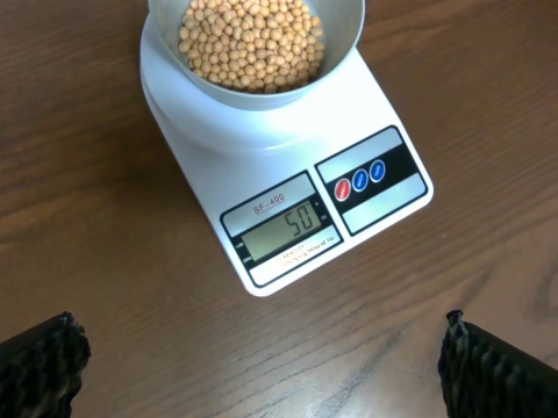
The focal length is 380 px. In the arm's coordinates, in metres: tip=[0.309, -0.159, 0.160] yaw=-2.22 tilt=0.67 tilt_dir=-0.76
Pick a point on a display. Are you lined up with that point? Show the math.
Display: pixel (293, 225)
Where the gripper would land if it went straight down: (243, 308)
Gap right in the picture ≈ 0.031 m
Gap up in the picture ≈ 0.055 m
Picture right, in the arm's axes = (cos(yaw), sin(yaw)) = (cos(-2.22), sin(-2.22)) = (-0.605, -0.797)
Picture up, in the arm's axes = (-sin(yaw), cos(yaw)) = (0.797, -0.605)
Move = gap right × picture right + gap up × picture up = 0.031 × (-0.605, -0.797) + 0.055 × (0.797, -0.605) = (0.025, -0.058) m
New position = tip + move = (0.309, -0.159) + (0.025, -0.058) = (0.334, -0.217) m
Length of the move = √(0.025² + (-0.058)²) = 0.063 m
Lined up (within 0.02 m)? 0.063 ≥ 0.02, so no
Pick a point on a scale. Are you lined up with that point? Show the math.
Scale: pixel (306, 174)
Where the gripper would land if it went straight down: (243, 308)
Gap right in the picture ≈ 0.039 m
Gap up in the picture ≈ 0.089 m
Picture right, in the arm's axes = (cos(yaw), sin(yaw)) = (cos(-2.22), sin(-2.22)) = (-0.605, -0.797)
Picture up, in the arm's axes = (-sin(yaw), cos(yaw)) = (0.797, -0.605)
Move = gap right × picture right + gap up × picture up = 0.039 × (-0.605, -0.797) + 0.089 × (0.797, -0.605) = (0.047, -0.085) m
New position = tip + move = (0.309, -0.159) + (0.047, -0.085) = (0.356, -0.244) m
Length of the move = √(0.047² + (-0.085)²) = 0.097 m
Lined up (within 0.02 m)? 0.097 ≥ 0.02, so no
